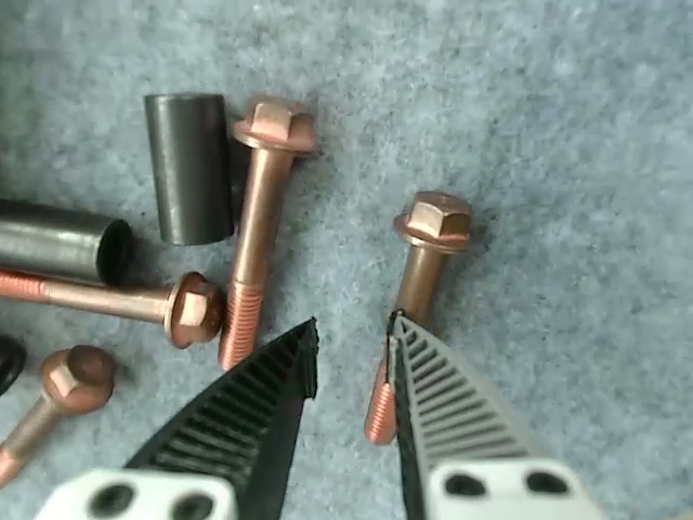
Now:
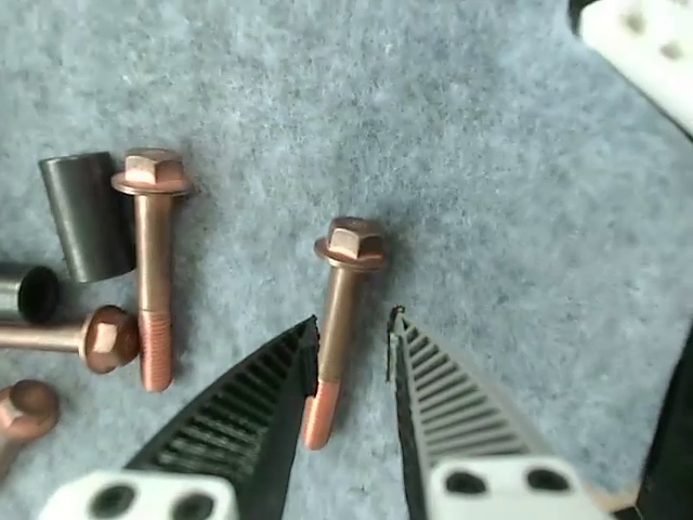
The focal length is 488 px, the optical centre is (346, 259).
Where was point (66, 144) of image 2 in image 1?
[169, 79]
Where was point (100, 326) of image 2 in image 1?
[187, 295]
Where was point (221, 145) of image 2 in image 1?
[355, 102]
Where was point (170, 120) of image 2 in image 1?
[301, 66]
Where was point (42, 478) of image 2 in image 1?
[84, 449]
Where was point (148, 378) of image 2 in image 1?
[227, 357]
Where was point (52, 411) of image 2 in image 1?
[107, 381]
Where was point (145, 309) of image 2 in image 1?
[239, 281]
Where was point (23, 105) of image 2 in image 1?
[124, 26]
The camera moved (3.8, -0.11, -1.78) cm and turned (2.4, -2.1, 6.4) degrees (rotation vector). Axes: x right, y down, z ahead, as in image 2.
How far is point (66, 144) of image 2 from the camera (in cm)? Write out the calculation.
In image 1: (169, 79)
Lens distortion: small
With the camera's turn undone = (169, 79) rotated by (-2.4, 2.1, -6.4) degrees = (174, 123)
Parallax in x = 174 − 66 = 108 px
Pixels from centre = 174 − 346 = -172 px
Depth = (focal length × move right − pixels from centre × move ahead) / parallax = (488 × 3.8 − (-172) × (-1.78)) / 108 = (1854.4 − 306.16) / 108 = 1548.24 / 108 = 14.3 cm
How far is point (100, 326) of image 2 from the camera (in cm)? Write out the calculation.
In image 1: (187, 295)
Lens distortion: small
With the camera's turn undone = (187, 295) rotated by (-2.4, 2.1, -6.4) degrees = (212, 332)
Parallax in x = 212 − 100 = 112 px
Pixels from centre = 212 − 346 = -134 px
Depth = (focal length × move right − pixels from centre × move ahead) / parallax = (488 × 3.8 − (-134) × (-1.78)) / 112 = (1854.4 − 238.52) / 112 = 1615.88 / 112 = 14.4 cm
